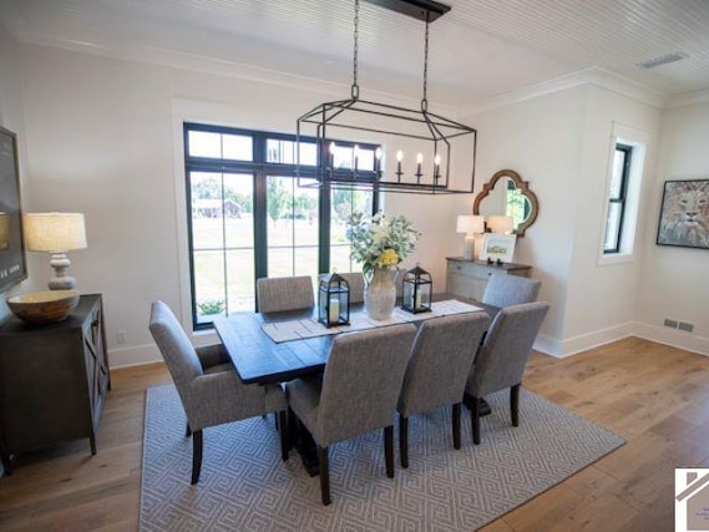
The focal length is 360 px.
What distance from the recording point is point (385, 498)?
6.52ft

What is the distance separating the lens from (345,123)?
4.15 m

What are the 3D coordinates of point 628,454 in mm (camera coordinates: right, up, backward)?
(1812, -1244, -2390)

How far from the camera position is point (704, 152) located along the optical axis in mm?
3991

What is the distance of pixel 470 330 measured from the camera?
2.07 m

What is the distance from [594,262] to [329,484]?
3652 mm

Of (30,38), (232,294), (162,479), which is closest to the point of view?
(162,479)

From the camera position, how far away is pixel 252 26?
2.72 metres

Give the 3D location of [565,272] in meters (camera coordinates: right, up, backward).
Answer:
(2.22, -0.07, -3.81)

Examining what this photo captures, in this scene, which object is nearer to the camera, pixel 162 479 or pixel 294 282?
pixel 162 479

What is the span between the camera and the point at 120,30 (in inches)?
110

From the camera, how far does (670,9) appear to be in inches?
93.5

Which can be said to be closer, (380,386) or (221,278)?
(380,386)

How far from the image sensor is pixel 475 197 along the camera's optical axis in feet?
15.6

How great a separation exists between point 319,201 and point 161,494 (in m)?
3.10

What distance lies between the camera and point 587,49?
3004 mm

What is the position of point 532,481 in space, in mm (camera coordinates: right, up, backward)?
(1049, -1269, -2133)

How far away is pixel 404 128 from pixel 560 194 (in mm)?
1978

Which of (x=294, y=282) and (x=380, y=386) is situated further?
(x=294, y=282)

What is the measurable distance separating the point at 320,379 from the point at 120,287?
2.28 meters

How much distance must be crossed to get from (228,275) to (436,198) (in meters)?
2.86

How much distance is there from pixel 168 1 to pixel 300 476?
10.2 ft

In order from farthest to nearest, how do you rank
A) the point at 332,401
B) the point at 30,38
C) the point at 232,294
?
the point at 232,294 > the point at 30,38 > the point at 332,401
